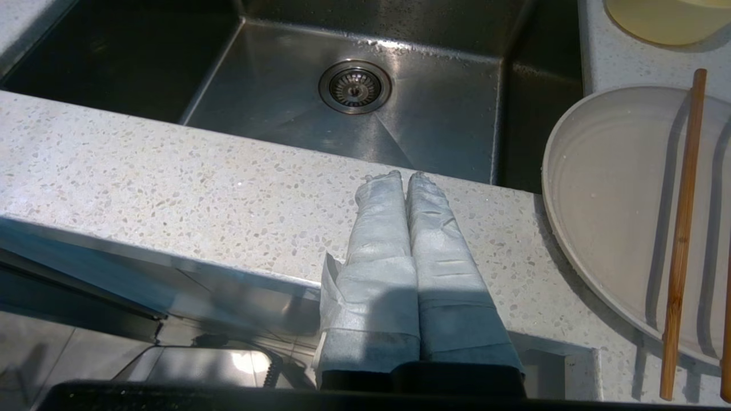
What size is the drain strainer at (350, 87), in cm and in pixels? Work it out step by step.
Physical size ~ 11.3 cm
Endpoints: (319, 87), (390, 87)
Apparent size = 390 - 319 = 71 px
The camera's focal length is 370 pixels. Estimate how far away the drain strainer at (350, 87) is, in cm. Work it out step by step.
Distance = focal length * physical size / apparent size = 370 * 11.3 / 71 = 58.9 cm
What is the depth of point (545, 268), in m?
0.234
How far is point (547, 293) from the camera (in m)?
0.227
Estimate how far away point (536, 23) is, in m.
0.487
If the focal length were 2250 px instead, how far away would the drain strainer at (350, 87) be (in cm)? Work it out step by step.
Distance = focal length * physical size / apparent size = 2250 * 11.3 / 71 = 358.1 cm
